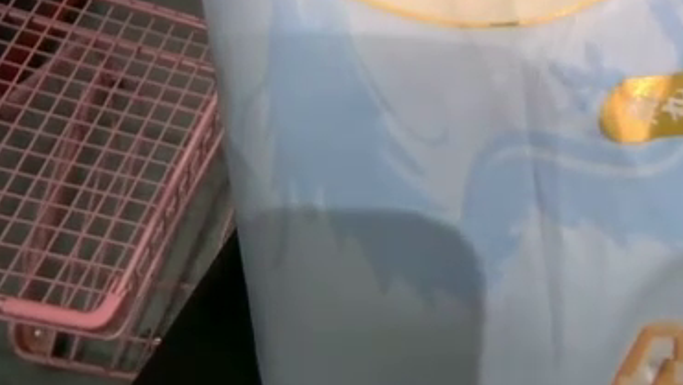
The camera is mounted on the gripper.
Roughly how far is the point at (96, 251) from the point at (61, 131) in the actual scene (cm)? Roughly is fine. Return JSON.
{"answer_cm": 25}
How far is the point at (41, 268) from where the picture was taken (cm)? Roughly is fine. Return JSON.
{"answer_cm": 118}
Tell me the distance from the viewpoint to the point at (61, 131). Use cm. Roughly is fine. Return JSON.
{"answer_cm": 124}
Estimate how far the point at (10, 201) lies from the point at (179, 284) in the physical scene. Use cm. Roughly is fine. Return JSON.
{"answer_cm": 35}
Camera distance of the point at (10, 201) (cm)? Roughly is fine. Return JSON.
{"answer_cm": 122}
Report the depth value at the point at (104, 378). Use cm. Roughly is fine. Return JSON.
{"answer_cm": 114}
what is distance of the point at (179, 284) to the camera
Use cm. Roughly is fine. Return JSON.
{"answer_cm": 120}
